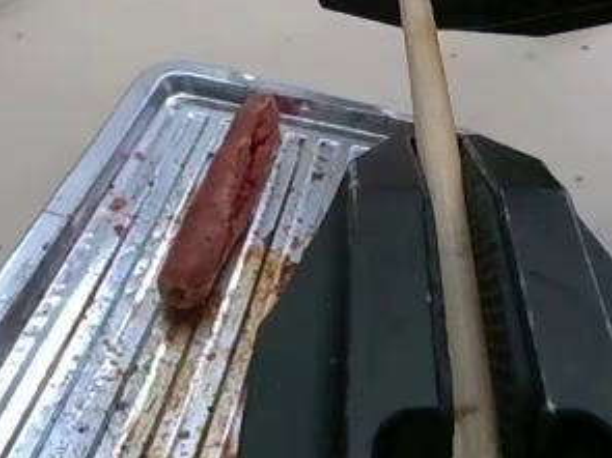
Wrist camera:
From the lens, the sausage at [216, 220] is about 0.249m away.
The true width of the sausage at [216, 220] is 0.018m.
